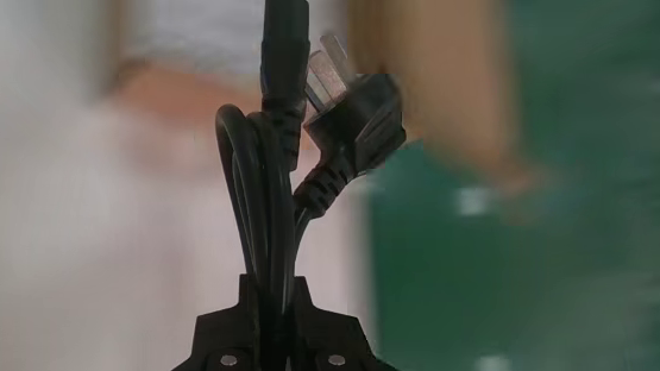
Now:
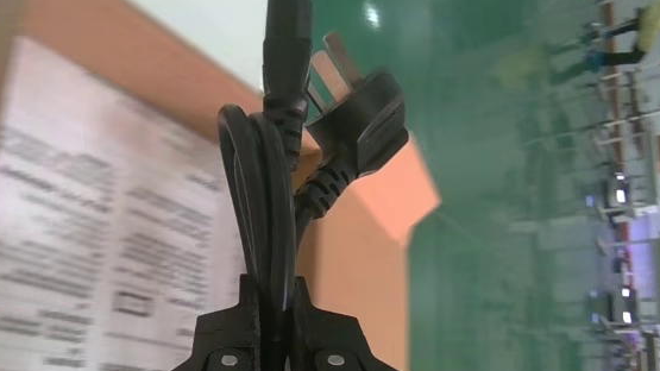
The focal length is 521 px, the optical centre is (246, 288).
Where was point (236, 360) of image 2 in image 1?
on the gripper
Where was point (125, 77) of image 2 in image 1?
out of view
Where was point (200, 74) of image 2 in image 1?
out of view
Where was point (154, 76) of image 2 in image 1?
out of view
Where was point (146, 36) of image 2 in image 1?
out of view
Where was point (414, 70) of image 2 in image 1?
out of view
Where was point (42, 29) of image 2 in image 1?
out of view
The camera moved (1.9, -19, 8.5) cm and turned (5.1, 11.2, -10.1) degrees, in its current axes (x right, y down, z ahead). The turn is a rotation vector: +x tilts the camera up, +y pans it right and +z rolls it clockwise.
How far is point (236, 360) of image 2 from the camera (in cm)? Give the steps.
In image 1: it moves with the camera, so can't triangulate
Depth by eye ≈ 11.0 cm
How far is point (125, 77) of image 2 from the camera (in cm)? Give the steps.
In image 1: out of view, so can't triangulate
Depth by eye ≈ 25.4 cm
